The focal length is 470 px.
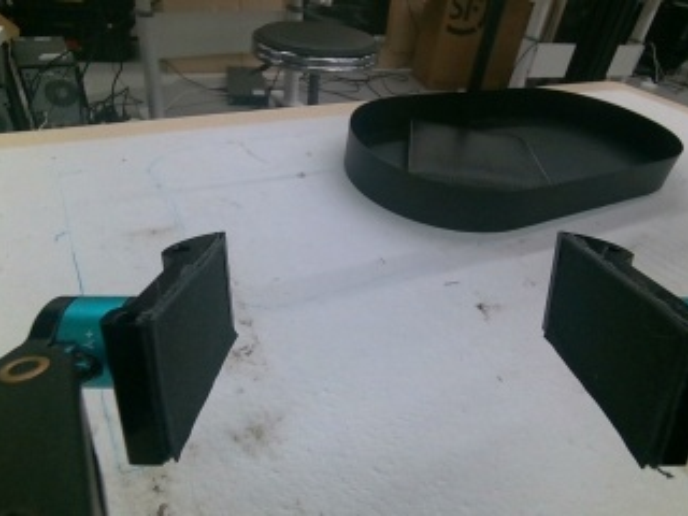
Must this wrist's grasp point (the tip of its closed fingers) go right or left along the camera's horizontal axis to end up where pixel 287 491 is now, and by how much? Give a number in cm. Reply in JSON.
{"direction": "left", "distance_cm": 2.9}

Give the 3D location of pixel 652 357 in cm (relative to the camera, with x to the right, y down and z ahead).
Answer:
(4.9, 1.6, 7.3)

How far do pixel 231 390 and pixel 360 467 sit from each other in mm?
57

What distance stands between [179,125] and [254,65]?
6.953ft

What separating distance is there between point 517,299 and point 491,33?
0.806ft

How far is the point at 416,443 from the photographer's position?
0.17 meters

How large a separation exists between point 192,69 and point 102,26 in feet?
1.53

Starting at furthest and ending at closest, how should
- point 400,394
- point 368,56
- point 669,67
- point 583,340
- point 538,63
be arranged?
point 669,67, point 538,63, point 368,56, point 400,394, point 583,340

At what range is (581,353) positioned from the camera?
9.2 centimetres

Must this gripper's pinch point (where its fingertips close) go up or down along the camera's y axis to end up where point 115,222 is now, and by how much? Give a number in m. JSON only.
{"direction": "up", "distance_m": 0.027}

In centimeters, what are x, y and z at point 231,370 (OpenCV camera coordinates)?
(-4.5, 4.6, 18.8)

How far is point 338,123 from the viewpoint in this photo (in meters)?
0.41

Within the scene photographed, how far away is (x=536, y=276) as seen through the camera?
259mm

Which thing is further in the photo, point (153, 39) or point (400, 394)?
point (153, 39)

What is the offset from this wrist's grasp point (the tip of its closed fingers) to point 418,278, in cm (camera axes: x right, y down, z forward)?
(2.9, 0.3, 13.4)

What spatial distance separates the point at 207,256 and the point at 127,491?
0.10 metres

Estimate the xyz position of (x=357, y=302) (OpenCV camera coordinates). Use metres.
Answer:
(0.007, 0.022, 0.228)

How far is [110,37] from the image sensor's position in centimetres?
228.6

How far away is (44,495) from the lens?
45 mm

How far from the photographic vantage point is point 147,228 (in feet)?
0.84

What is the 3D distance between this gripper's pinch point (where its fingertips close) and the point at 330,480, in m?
0.08

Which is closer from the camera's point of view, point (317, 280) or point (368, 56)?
point (317, 280)

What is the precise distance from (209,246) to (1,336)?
0.15 meters

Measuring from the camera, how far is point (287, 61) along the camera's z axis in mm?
1060

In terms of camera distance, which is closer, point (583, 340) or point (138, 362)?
point (138, 362)

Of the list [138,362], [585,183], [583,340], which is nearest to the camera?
[138,362]

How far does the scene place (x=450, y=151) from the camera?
34.4 cm
